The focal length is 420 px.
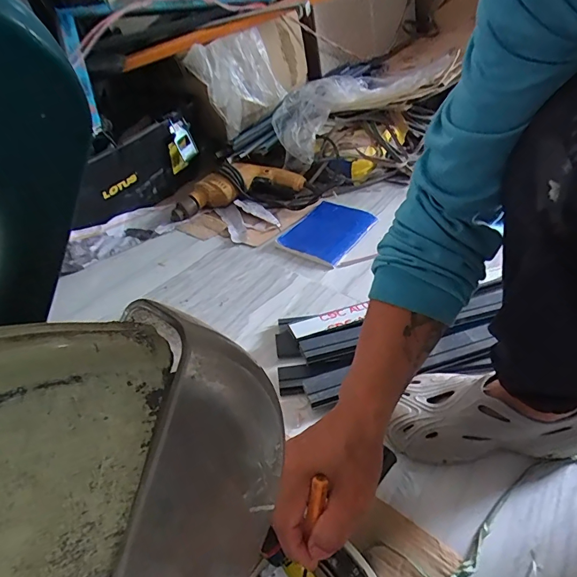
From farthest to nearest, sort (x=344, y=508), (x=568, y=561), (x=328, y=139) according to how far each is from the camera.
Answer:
(x=328, y=139) → (x=568, y=561) → (x=344, y=508)

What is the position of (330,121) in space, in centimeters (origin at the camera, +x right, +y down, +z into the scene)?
(11.5, -45.9, 115.0)

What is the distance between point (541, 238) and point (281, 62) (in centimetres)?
108.9

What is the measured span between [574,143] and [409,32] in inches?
68.54

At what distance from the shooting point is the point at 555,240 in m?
0.273

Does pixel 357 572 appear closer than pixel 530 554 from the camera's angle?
Yes

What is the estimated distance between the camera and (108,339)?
111 mm

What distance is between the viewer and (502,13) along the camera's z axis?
9.59 inches

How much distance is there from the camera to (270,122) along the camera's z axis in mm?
1139

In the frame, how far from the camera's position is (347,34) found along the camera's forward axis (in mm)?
1376

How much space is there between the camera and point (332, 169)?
104.6 centimetres

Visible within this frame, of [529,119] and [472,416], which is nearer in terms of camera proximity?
[529,119]

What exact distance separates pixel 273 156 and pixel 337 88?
0.262 m

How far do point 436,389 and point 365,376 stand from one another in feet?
0.747

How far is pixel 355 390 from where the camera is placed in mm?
361

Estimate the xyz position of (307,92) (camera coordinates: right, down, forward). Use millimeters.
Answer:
(52, -531, 1137)

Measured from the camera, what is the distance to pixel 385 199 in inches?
40.85

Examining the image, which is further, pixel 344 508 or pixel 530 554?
pixel 530 554

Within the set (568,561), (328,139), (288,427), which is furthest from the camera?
(328,139)

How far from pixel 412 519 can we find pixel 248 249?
23.49 inches

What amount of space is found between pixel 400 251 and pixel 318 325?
1.044ft

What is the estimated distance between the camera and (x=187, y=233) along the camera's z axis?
0.965 meters

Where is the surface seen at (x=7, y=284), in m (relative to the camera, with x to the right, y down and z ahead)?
(-0.093, -0.001, 0.139)
